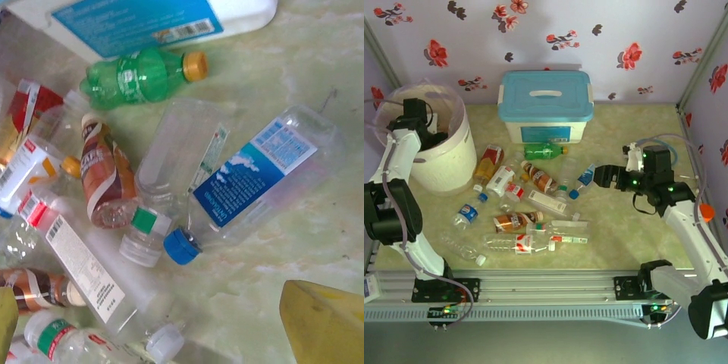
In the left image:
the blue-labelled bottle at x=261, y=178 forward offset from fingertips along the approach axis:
13 cm
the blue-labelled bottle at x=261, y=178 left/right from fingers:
right 9 cm
